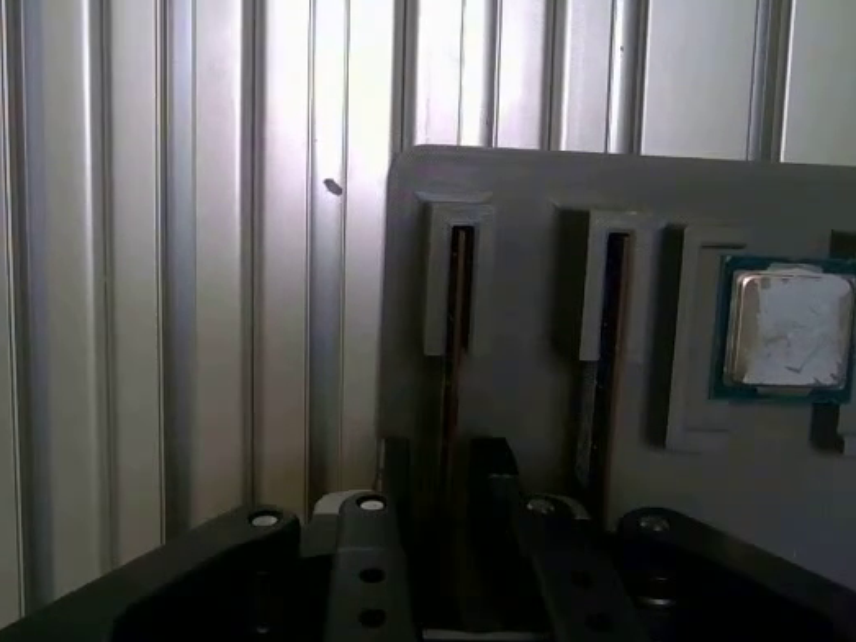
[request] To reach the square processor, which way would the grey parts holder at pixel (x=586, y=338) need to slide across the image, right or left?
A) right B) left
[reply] A
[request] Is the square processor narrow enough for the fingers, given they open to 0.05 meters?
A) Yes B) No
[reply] A
